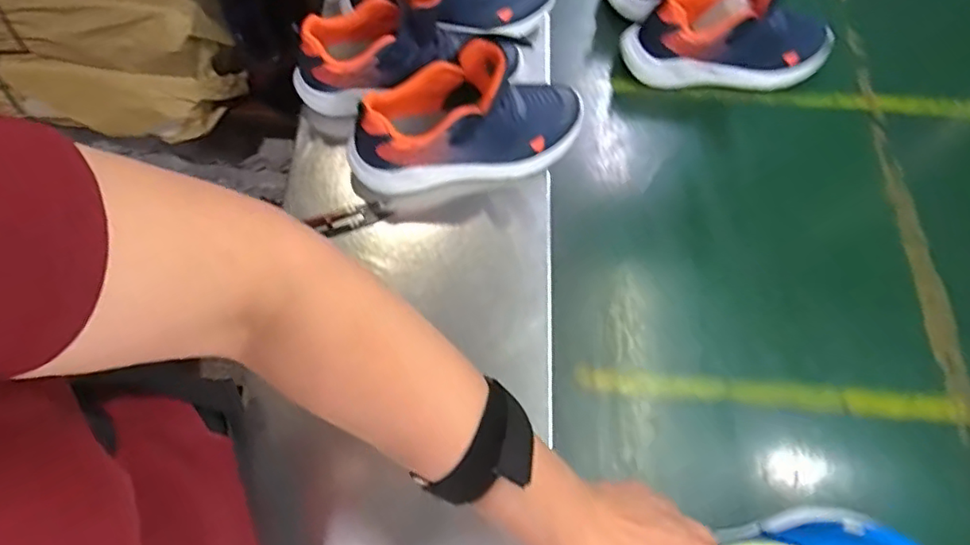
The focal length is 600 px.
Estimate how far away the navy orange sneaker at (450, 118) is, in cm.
57.0
